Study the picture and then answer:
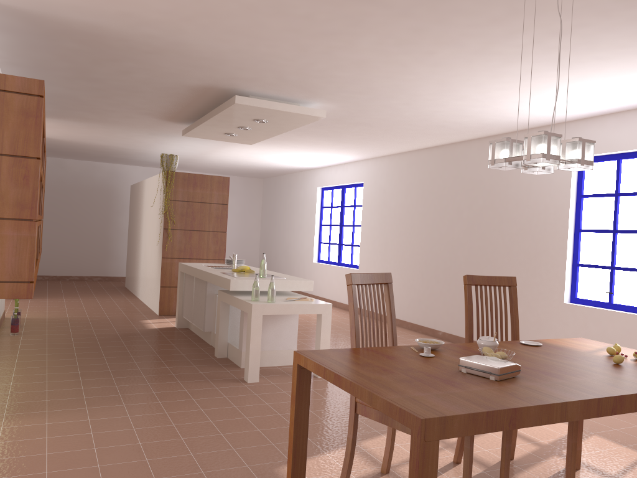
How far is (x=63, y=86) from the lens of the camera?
519 centimetres

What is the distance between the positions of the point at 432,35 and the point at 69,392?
3489mm

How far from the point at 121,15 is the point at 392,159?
5430 millimetres

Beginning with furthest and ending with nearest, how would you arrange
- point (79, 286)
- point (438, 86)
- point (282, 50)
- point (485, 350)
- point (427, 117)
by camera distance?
point (79, 286) > point (427, 117) > point (438, 86) > point (282, 50) > point (485, 350)

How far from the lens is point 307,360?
7.33 ft

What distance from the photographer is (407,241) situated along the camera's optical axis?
780 cm

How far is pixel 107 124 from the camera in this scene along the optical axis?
7099 millimetres

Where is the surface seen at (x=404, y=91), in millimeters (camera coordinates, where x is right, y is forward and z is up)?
(726, 4683, 1254)

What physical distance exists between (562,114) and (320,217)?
585 centimetres

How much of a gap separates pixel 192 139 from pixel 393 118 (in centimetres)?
337

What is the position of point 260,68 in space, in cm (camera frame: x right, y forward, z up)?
(-45, 427, 132)

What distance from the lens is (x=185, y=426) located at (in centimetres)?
344

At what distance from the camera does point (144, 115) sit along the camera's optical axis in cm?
635

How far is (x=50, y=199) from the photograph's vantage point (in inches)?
441

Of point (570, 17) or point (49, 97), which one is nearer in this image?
point (570, 17)

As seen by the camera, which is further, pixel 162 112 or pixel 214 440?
pixel 162 112

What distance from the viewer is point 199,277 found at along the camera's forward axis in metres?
5.87

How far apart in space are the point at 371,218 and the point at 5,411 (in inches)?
239

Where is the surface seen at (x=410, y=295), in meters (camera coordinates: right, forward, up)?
(1.28, 7.67, -0.79)

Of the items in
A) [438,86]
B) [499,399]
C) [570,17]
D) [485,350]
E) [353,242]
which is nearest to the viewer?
[499,399]

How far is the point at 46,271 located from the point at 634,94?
1070 centimetres

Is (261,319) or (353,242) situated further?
(353,242)

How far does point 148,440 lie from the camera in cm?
318
